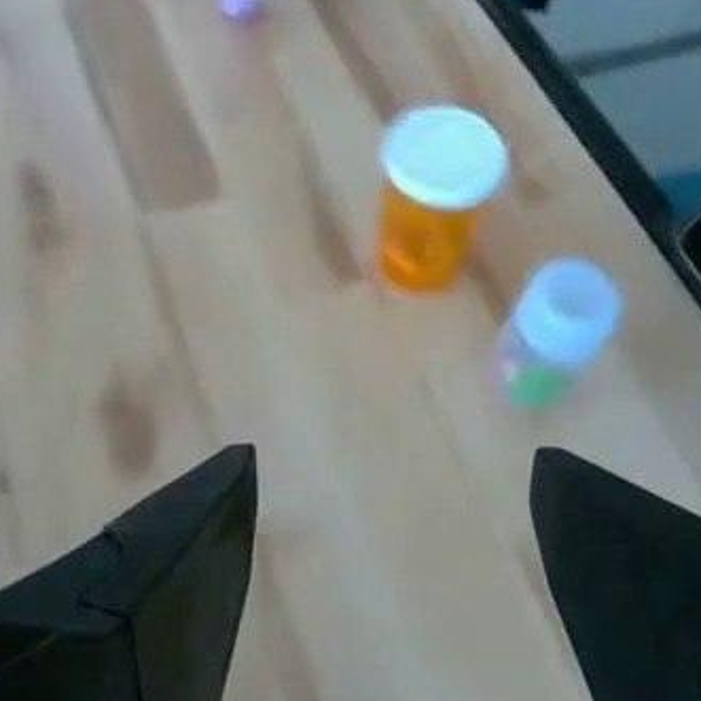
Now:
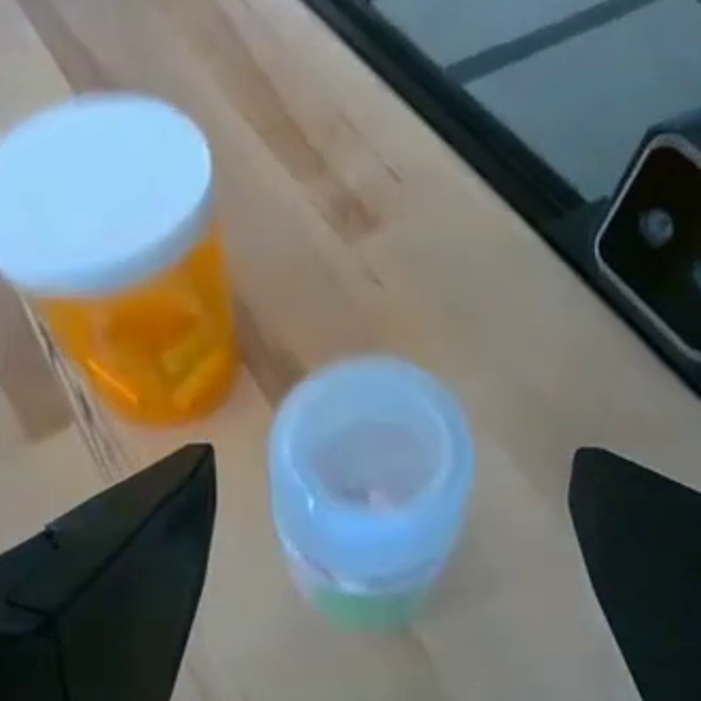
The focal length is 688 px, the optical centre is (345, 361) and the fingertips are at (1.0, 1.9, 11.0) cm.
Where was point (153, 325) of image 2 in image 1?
[417, 233]
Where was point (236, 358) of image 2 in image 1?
[456, 261]
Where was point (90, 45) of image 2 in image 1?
[363, 46]
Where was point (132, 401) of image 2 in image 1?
[406, 270]
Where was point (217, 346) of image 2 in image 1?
[449, 252]
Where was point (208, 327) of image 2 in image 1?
[445, 241]
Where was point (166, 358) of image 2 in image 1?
[425, 252]
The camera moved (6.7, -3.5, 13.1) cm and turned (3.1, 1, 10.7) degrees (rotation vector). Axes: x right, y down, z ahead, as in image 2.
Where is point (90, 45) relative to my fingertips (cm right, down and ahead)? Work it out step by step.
Match in image 1: (363, 46)
Lens distortion: small
With the camera's turn undone = (363, 46) rotated by (-3.1, -1, -10.7) degrees = (297, 93)
Disparity in x = 297 − 90 = 207 px
Pixels from centre = 297 − 345 = -48 px
Depth = (focal length × move right − pixels from centre × move ahead) / disparity = (688 × 6.7 − (-48) × 13.1) / 207 = (4609.6 − (-628.8)) / 207 = 5238.4 / 207 = 25.3 cm
Right of the camera = (x − centre x) × depth / focal length = (90 − 345) × 25.3 / 688 = -9.4 cm
Down from the camera = (y − centre y) × depth / focal length = (45 − 361) × 25.3 / 688 = -11.6 cm
Offset = (right, down, depth) − fingertips = (-9.4, -11.6, 25.3) − (1.0, 1.9, 11.0) = (-10.4, -13.5, 14.3) cm
Between the fingers? no
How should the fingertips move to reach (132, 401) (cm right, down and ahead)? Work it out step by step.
Match in image 1: (406, 270)
Lens distortion: small
With the camera's turn undone = (406, 270) rotated by (-3.1, -1, -10.7) degrees = (379, 299)
Disparity in x = 379 − 132 = 247 px
Pixels from centre = 379 − 345 = 34 px
Depth = (focal length × move right − pixels from centre × move ahead) / disparity = (688 × 6.7 − 34 × 13.1) / 247 = (4609.6 − 445.4) / 247 = 4164.2 / 247 = 16.9 cm
Right of the camera = (x − centre x) × depth / focal length = (132 − 345) × 16.9 / 688 = -5.2 cm
Down from the camera = (y − centre y) × depth / focal length = (401 − 361) × 16.9 / 688 = 1.0 cm
Offset = (right, down, depth) − fingertips = (-5.2, 1.0, 16.9) − (1.0, 1.9, 11.0) = (-6.2, -0.9, 5.9) cm
Between the fingers? no
